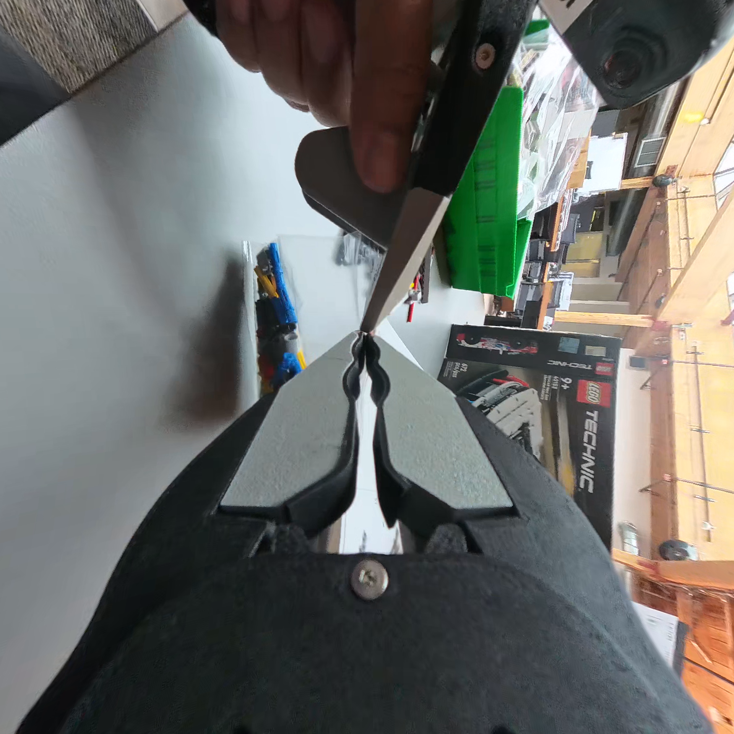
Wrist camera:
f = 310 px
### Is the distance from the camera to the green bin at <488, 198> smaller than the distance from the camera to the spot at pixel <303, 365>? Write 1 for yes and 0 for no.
0

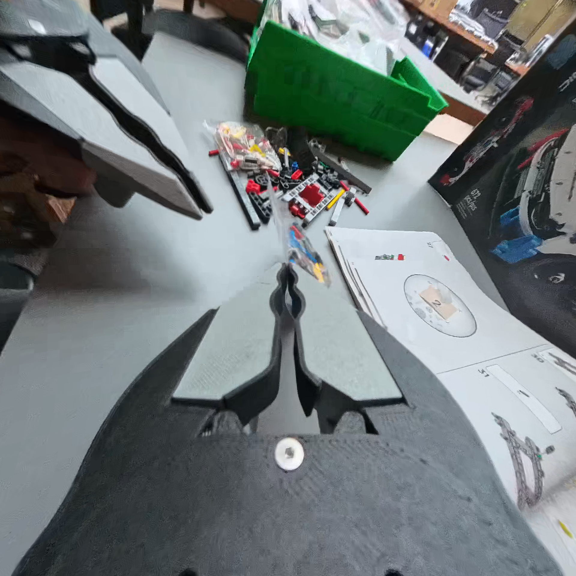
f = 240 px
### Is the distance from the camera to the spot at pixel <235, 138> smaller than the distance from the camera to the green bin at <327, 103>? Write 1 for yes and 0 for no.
1

